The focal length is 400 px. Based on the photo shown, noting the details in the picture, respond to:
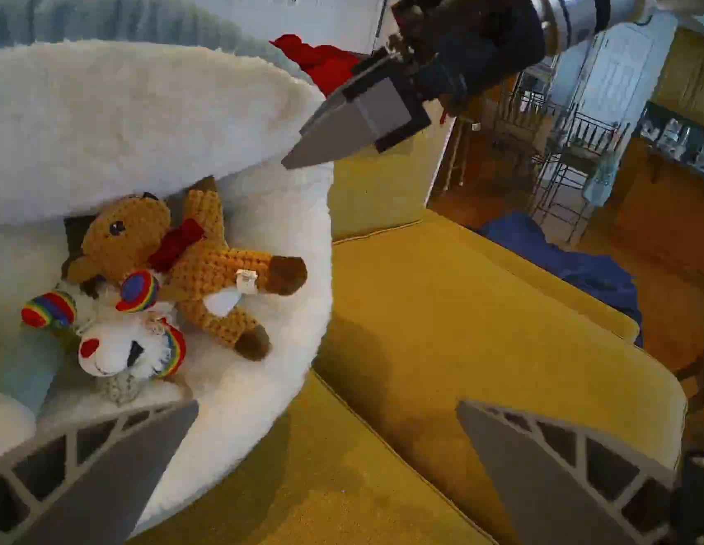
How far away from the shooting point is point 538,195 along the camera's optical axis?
383.2 centimetres

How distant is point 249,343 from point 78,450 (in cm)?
22.3

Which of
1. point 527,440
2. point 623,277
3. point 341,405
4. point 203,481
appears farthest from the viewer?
point 623,277

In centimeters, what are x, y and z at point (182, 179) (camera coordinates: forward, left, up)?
(30.2, 13.1, 7.4)

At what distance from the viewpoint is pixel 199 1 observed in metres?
1.787

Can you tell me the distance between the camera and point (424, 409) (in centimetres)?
47.7

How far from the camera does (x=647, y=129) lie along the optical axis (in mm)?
4199

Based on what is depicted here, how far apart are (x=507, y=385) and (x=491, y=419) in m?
0.491

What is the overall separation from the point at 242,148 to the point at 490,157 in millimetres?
3826

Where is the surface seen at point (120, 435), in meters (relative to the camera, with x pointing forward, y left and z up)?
(0.076, 0.048, -0.034)

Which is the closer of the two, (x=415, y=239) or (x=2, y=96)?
(x=2, y=96)

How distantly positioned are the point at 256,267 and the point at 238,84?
130 mm

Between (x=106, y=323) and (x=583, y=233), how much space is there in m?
4.108

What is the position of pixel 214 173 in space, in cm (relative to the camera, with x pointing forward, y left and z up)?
(32.8, 11.4, 8.4)

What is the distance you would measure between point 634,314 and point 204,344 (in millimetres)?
2828

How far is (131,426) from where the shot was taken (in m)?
0.082

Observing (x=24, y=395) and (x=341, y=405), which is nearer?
(x=24, y=395)

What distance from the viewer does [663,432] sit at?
552mm

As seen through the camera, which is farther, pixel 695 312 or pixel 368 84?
pixel 695 312

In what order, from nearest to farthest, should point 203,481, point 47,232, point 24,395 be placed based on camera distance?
point 24,395
point 203,481
point 47,232

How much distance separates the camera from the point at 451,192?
3540 millimetres

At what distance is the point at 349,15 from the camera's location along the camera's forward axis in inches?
97.43

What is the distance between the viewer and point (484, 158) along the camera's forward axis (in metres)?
3.709
